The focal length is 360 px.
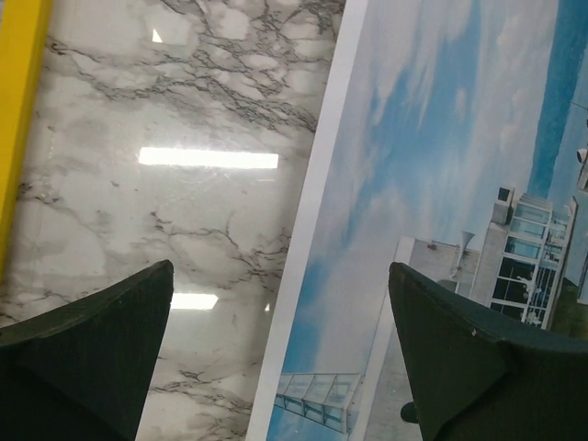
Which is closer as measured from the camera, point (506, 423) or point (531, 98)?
point (506, 423)

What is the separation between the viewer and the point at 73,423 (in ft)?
0.271

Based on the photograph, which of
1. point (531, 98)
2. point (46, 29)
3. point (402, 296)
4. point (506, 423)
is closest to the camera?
point (506, 423)

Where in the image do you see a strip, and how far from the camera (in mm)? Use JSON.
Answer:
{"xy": [19, 109], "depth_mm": 224}

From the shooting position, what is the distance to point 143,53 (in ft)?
0.810

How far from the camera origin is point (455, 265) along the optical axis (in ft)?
0.869

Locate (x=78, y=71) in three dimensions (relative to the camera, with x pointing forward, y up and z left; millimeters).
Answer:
(243, 105, 149)

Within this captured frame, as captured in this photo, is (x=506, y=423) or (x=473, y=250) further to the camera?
(x=473, y=250)

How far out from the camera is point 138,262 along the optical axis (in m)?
0.258

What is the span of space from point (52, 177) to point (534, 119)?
348 mm

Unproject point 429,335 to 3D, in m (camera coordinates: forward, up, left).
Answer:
(0.104, -0.032, -0.038)

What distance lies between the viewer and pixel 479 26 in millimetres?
250

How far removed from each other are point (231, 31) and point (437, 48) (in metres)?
0.146

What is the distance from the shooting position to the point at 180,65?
0.251 metres

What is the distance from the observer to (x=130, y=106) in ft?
0.816

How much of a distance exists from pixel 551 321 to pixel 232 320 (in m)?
0.260

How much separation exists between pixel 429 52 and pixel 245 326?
237 millimetres

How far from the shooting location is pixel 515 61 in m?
0.257
